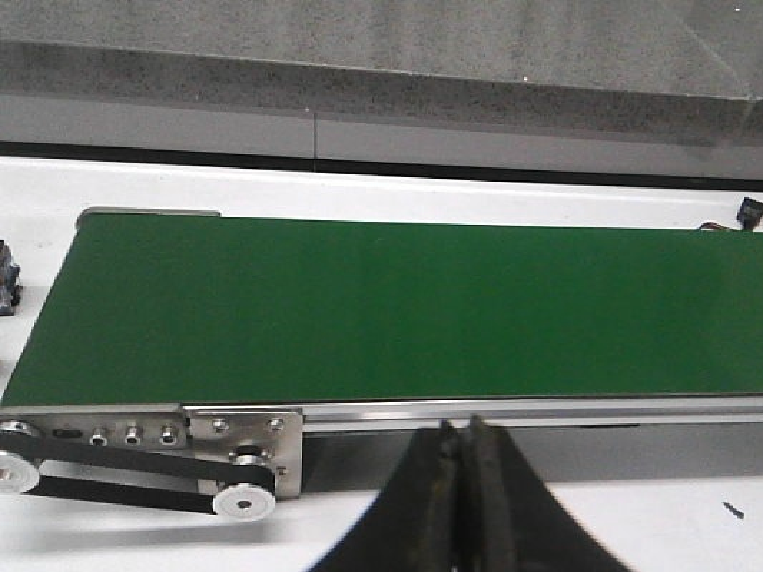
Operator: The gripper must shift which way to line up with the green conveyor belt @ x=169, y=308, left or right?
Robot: In this image, the green conveyor belt @ x=169, y=308 sits on the gripper's left.
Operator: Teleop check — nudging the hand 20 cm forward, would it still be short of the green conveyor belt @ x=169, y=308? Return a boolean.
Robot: True
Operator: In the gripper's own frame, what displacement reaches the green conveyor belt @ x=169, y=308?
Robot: In the end effector's frame, the offset from the fingertips to the green conveyor belt @ x=169, y=308 is 14.6 cm left, 5.4 cm down and 24.9 cm forward.
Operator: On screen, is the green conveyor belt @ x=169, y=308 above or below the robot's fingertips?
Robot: In the frame, the green conveyor belt @ x=169, y=308 is above the robot's fingertips.
